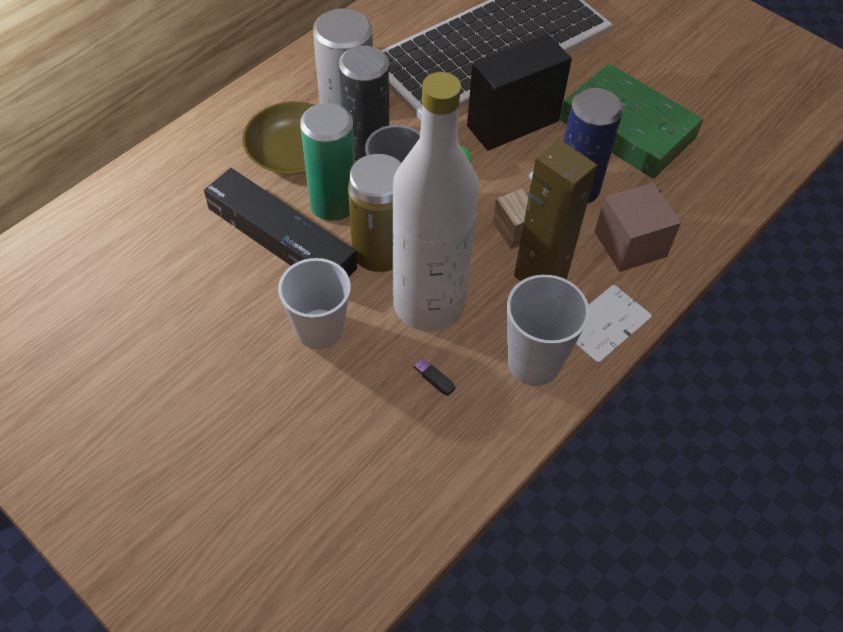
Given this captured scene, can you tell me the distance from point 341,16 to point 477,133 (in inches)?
8.09

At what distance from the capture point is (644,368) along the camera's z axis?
1.927 m

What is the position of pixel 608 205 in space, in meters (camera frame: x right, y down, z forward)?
(0.198, -0.117, 0.979)

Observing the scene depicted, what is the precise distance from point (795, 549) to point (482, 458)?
109.8 centimetres

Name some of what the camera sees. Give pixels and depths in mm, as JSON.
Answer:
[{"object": "USB stick", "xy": [435, 377], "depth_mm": 917}]

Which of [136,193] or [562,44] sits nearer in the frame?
[136,193]

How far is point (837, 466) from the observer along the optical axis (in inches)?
71.53

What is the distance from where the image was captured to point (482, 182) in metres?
1.068

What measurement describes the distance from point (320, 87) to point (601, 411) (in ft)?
3.382

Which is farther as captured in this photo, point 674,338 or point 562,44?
point 674,338

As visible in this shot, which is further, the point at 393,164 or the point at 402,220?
the point at 393,164

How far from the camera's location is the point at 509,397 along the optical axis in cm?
91.6

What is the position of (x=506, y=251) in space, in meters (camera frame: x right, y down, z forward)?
(0.093, -0.071, 1.015)

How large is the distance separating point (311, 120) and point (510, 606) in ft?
3.445

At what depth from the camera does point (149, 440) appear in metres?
0.881

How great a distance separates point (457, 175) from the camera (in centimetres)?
78.5

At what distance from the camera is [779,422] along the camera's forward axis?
186.6cm

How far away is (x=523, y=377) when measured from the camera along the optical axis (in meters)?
0.914
